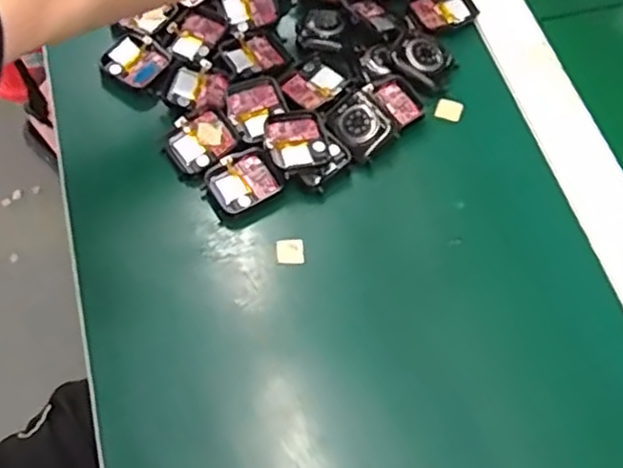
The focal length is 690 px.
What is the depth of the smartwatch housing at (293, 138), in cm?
41.8
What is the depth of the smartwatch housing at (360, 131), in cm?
42.4
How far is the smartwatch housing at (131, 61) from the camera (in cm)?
45.8
